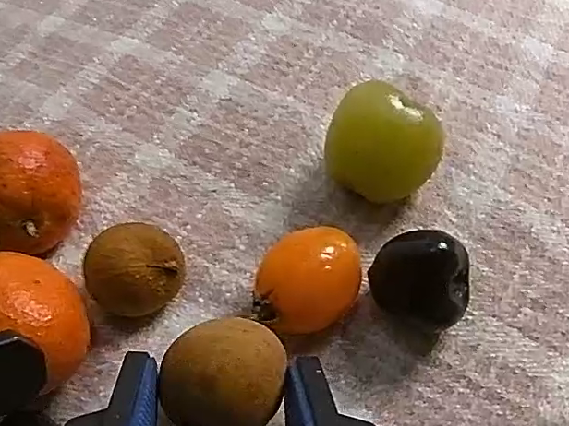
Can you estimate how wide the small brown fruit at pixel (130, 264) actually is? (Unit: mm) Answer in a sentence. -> The width across the small brown fruit at pixel (130, 264) works out to 27 mm.
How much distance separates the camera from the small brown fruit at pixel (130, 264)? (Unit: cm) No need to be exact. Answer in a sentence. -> Measured from the camera, the small brown fruit at pixel (130, 264) is 14 cm away.
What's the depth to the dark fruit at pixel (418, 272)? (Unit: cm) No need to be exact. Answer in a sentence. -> The distance from the camera to the dark fruit at pixel (418, 272) is 13 cm.
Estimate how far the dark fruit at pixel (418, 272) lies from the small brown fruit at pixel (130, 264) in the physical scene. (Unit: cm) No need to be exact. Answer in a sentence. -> Going straight from the small brown fruit at pixel (130, 264) to the dark fruit at pixel (418, 272) covers 7 cm.
